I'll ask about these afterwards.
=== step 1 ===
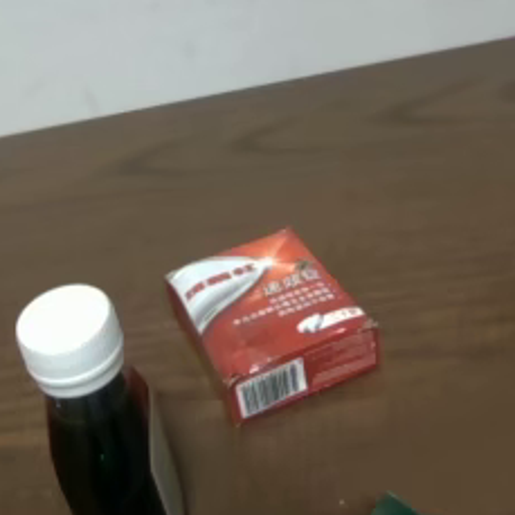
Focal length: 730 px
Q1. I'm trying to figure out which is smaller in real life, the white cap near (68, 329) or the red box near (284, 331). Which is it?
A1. The white cap.

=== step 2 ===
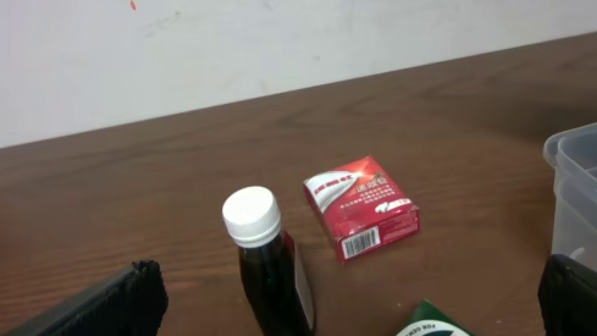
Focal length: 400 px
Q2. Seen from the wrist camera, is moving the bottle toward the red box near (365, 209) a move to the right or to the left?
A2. Right.

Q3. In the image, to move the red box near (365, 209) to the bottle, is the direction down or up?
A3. Down.

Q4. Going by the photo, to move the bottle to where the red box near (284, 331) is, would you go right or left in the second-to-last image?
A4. Right.

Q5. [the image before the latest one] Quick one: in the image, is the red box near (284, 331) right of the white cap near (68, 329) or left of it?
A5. Right.

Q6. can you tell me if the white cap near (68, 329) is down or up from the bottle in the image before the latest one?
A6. Up.

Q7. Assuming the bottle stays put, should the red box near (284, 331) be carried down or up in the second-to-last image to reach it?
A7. Down.

